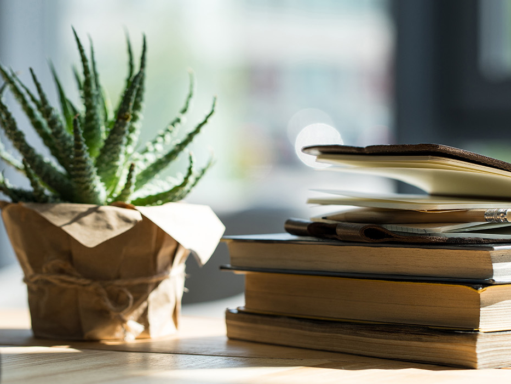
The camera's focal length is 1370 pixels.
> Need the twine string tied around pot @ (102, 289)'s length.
around 3.2 in
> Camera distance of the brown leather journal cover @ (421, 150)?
around 25.1 in
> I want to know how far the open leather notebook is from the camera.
around 26.9 in
